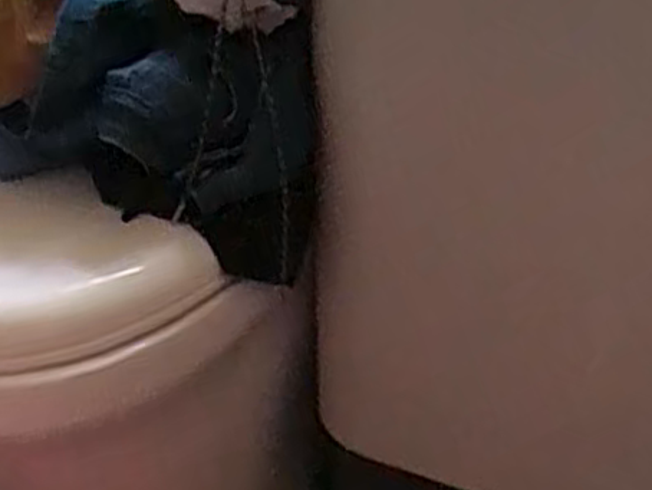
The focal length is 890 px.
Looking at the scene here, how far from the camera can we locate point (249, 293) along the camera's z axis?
73.0 cm

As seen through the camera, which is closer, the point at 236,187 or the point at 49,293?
the point at 49,293

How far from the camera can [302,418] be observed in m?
0.878

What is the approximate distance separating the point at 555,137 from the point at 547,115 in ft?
0.071

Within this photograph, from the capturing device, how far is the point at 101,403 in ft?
2.130

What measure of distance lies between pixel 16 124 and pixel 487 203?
1.331 ft

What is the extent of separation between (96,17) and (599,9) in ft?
1.202

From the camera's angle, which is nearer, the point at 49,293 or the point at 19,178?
the point at 49,293

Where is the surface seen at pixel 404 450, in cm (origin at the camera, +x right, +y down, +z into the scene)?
(7.5, 20.0, 87.8)

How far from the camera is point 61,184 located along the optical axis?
751mm

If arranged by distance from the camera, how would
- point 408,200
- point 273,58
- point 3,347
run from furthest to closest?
point 408,200 > point 273,58 > point 3,347

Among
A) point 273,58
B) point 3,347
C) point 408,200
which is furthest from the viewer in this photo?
point 408,200

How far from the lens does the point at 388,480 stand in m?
0.947

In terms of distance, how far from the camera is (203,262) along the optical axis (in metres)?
0.702

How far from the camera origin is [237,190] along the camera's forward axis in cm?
70.9

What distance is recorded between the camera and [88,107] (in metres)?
0.689

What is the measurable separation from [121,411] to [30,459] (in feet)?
0.336

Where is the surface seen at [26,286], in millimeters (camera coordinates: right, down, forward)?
(-218, 30, 630)

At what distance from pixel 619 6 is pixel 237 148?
297 mm

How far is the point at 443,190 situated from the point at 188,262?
8.99 inches

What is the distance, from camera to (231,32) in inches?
26.81

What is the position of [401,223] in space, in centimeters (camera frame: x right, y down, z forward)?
(6.4, -1.9, 78.4)

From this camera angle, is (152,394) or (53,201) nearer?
(152,394)
